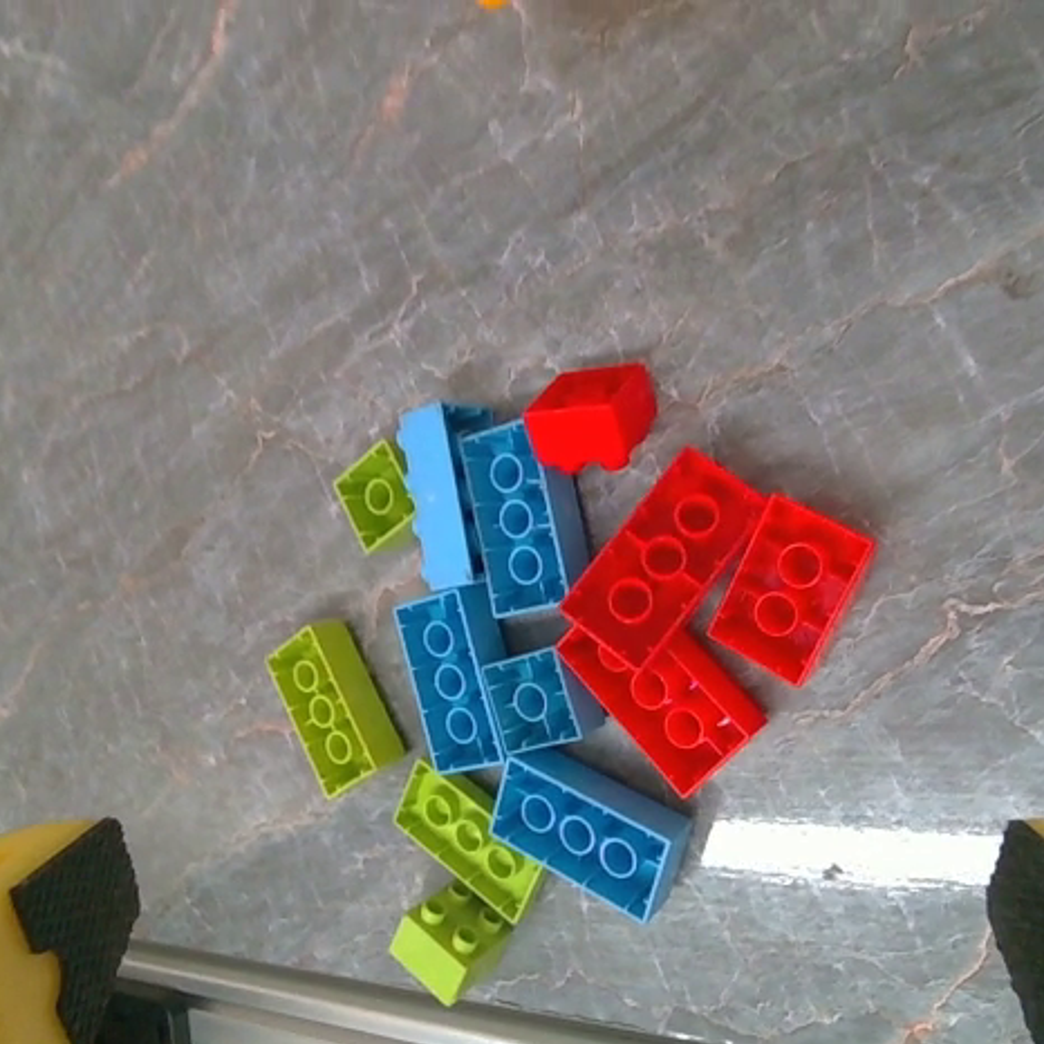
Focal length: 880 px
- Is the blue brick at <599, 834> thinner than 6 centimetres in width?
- Yes.
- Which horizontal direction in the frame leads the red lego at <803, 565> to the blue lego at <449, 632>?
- Left.
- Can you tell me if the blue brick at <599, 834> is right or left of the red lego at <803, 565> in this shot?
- Left.
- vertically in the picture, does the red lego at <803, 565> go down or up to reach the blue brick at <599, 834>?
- Down.
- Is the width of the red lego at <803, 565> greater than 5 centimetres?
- No.
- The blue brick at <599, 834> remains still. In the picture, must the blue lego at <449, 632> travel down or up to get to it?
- Down.
